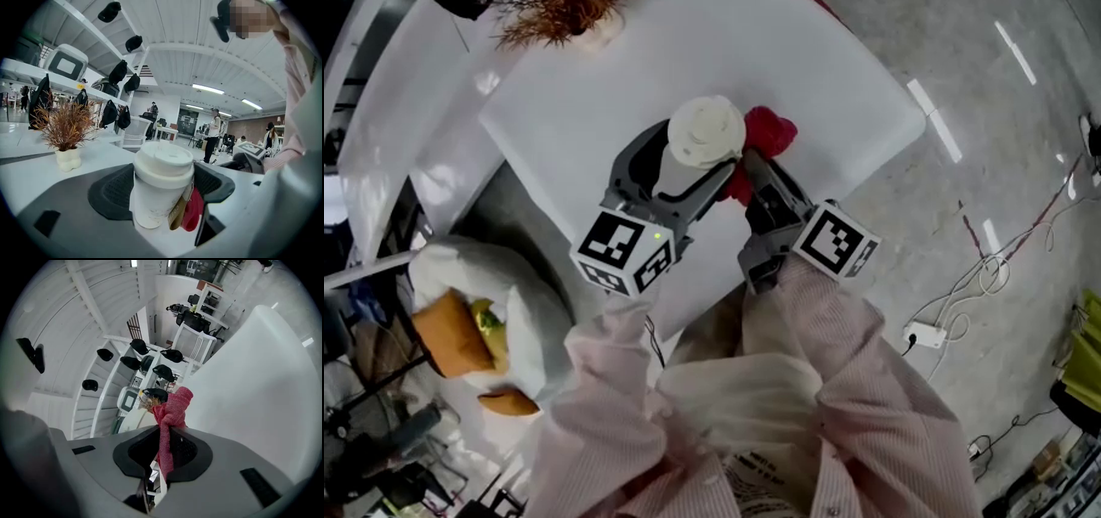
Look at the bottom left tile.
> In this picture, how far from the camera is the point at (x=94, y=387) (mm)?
The camera is 715 millimetres from the point at (x=94, y=387).
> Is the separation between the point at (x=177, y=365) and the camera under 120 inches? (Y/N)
Y
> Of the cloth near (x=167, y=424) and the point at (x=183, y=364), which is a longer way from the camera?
I think the point at (x=183, y=364).
